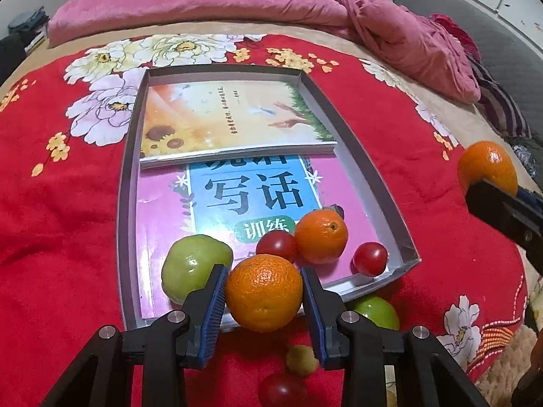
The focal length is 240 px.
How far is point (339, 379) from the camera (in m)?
0.14
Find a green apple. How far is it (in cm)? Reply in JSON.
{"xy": [192, 256], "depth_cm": 13.2}
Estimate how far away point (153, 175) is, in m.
0.20
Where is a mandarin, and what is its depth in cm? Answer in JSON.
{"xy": [263, 286], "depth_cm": 10.0}
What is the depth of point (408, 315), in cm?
17.6
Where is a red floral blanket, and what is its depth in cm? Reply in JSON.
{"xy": [78, 115], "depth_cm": 20.8}
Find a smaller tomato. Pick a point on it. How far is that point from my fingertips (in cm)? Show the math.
Where the fingertips would meet: at (265, 272), depth ~ 13.1 cm
Smaller tomato: at (278, 242), depth ~ 16.3 cm
Ahead = object depth - fingertip depth = 16.3 - 13.1 = 3.2 cm
Right of the fingertips ~ 0.9 cm
Down from the fingertips ~ -1.2 cm
Straight-line distance = sqrt(ahead**2 + right**2 + down**2) = sqrt(3.2**2 + 0.9**2 + (-1.2)**2) = 3.5 cm
